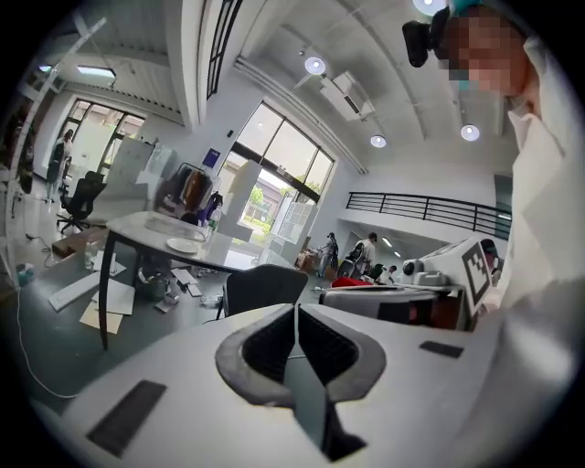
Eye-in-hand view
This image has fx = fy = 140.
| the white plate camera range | 0.53m. |
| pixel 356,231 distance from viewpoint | 6.13m. |
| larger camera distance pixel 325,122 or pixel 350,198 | Pixel 350,198. |
